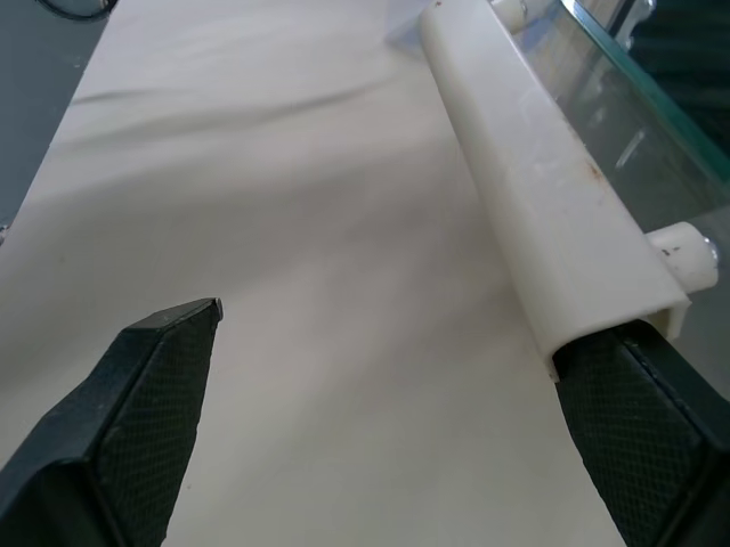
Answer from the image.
What's the camera depth reading for the handle @ [537, 217]?
Answer:
Roughly 8.6 centimeters
So how far away from us is the spot at pixel [577, 222] in this picture?
Answer:
Roughly 8.2 centimeters
In terms of distance to the camera, which is greater: the spot at pixel [88, 83] or the spot at pixel [179, 472]?
Answer:
The spot at pixel [88, 83]
For this photo, is the spot at pixel [74, 147] or the spot at pixel [688, 251] closer to the camera?
Answer:
The spot at pixel [688, 251]
Is the spot at pixel [601, 491] more than 3 centimeters from where the picture was taken? (yes/no)
Answer:
Yes
From this vantage point, how far off is the spot at pixel [544, 222]?
Answer:
Roughly 8.5 centimeters
Find the real distance, not the image one, between the handle @ [537, 217] and the spot at pixel [74, 147].
Answer:
Roughly 29.1 centimeters
Give me the direct distance from the spot at pixel [601, 491] to the spot at pixel [577, 222].
Answer:
Roughly 4.6 centimeters
